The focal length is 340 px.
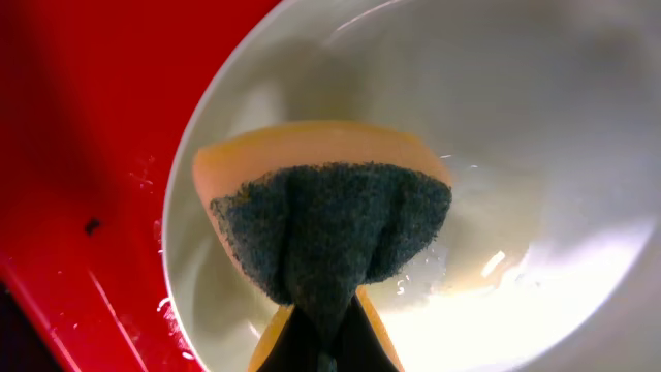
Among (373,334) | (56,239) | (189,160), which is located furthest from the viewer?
(56,239)

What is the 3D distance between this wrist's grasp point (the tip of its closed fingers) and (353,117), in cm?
5.5

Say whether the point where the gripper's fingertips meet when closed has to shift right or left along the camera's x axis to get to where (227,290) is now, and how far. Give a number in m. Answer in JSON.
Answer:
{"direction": "left", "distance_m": 0.034}

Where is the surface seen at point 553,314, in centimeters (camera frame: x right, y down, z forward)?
(8.9, 5.2, 13.4)

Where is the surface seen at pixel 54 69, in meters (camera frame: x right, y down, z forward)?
(-0.081, -0.034, 0.097)

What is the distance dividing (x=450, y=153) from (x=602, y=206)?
0.062 m

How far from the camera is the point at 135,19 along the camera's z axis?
0.094 metres

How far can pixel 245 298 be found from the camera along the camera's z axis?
0.117 m

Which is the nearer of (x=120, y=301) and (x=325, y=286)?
(x=325, y=286)

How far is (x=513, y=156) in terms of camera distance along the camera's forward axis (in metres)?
0.109

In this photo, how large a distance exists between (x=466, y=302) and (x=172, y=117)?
0.406ft

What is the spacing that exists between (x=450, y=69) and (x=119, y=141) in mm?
104

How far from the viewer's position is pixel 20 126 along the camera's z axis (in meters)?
0.101

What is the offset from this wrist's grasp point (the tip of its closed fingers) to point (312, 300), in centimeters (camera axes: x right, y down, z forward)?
(-0.4, -0.7, -1.5)

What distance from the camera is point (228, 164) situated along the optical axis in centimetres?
8.1

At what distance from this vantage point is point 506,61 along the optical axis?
9.7 cm

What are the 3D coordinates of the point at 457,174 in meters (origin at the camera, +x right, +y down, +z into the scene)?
(0.041, -0.004, 0.110)

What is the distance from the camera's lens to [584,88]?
10.2 cm

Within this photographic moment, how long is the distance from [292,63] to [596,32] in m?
0.089

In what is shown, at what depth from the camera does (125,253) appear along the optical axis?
0.389ft

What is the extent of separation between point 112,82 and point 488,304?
0.152 meters

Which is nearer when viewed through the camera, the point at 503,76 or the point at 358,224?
the point at 358,224

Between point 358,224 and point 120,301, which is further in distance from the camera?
point 120,301

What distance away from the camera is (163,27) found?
0.095 m

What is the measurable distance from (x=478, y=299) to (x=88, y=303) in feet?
0.476

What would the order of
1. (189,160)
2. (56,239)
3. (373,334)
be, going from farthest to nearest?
1. (56,239)
2. (189,160)
3. (373,334)

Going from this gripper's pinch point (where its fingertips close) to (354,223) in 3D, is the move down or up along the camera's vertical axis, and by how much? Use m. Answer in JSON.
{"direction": "up", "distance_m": 0.025}
